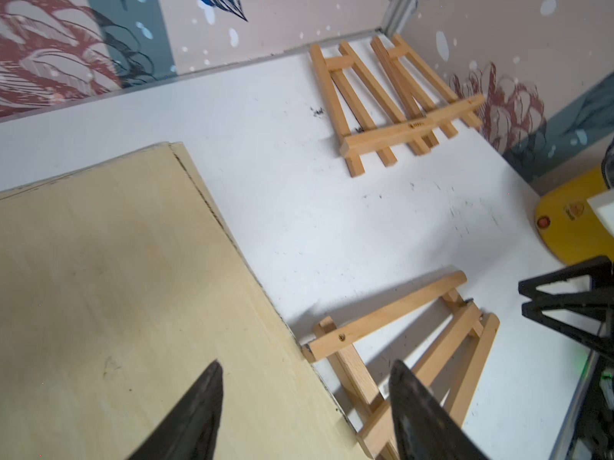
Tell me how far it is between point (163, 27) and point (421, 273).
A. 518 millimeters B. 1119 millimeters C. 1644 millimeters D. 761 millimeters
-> A
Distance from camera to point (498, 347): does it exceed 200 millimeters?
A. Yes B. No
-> A
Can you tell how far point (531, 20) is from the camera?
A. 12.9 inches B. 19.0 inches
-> B
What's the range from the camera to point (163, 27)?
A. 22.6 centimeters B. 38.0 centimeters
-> B
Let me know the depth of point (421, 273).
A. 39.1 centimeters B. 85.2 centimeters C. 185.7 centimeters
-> A
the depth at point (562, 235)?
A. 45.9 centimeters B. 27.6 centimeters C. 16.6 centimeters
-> A
